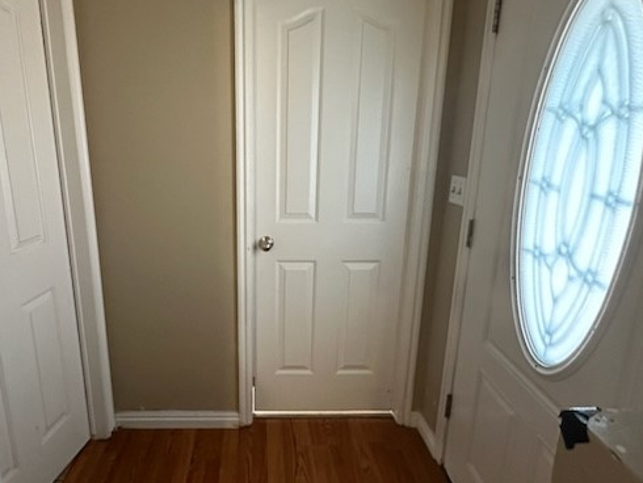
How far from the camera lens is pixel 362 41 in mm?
1644

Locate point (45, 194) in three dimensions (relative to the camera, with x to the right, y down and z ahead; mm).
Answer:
(-1044, -177, 1370)

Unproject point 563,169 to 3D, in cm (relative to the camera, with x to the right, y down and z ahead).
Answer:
(62, -19, 117)

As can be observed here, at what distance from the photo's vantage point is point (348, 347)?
6.61 feet

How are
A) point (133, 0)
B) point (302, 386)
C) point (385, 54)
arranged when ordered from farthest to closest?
1. point (302, 386)
2. point (385, 54)
3. point (133, 0)

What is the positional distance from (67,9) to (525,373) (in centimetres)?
196

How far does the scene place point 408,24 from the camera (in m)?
1.65

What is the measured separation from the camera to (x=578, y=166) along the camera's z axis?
1123 millimetres

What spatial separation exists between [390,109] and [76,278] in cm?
150

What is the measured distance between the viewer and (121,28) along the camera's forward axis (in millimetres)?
1427

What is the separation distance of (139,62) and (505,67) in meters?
1.30

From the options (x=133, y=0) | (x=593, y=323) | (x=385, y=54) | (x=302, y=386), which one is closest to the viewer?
(x=593, y=323)

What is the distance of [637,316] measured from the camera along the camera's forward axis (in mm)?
972

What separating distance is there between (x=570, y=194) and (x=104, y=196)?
161cm

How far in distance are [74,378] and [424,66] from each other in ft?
6.46

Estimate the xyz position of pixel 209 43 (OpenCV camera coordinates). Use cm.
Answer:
(-45, -77, 150)

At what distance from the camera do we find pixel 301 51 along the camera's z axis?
1616mm

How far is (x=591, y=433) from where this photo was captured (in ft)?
1.45

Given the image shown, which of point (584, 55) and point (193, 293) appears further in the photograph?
point (193, 293)

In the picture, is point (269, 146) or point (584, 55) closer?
point (584, 55)

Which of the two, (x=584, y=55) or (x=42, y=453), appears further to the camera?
(x=42, y=453)

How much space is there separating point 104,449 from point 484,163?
2.00 meters

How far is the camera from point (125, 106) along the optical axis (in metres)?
1.50
